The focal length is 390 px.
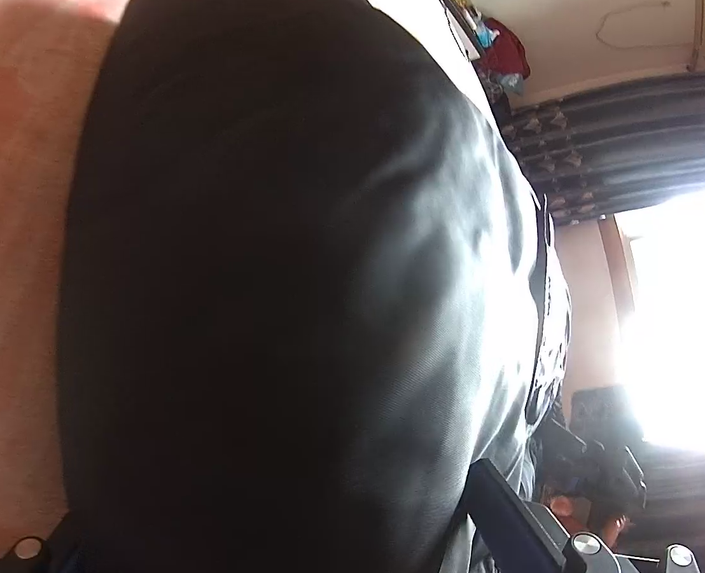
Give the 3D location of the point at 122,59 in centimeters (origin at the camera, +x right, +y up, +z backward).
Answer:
(-6.1, 6.8, -8.3)

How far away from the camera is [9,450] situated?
0.052m

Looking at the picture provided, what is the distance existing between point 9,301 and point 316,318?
0.224ft

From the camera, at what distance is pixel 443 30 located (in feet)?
2.326

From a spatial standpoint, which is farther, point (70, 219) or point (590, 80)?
point (590, 80)

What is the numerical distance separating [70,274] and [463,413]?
9.9 centimetres

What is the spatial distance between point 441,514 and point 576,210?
261.3 cm

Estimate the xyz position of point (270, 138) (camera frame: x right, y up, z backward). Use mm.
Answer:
(-16, 31, -75)

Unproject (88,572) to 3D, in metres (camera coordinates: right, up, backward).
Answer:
(-0.055, -0.059, -0.051)

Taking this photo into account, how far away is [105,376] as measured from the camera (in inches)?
2.42

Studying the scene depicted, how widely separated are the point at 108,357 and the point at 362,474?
0.054 metres

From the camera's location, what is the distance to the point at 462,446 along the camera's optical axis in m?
0.090

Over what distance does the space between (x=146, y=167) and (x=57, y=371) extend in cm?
4.9

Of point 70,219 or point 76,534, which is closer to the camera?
point 76,534

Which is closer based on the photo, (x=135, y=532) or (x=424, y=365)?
(x=135, y=532)

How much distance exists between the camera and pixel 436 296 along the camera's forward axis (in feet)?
0.284

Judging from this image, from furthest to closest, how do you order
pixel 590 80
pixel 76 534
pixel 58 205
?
pixel 590 80
pixel 58 205
pixel 76 534

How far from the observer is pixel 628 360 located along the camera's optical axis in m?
1.969

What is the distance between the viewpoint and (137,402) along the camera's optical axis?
60mm

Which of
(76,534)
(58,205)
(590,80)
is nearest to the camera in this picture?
(76,534)

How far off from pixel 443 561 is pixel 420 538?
1.8 centimetres

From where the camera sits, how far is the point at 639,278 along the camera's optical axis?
201.7cm

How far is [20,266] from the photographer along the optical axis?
6.5cm
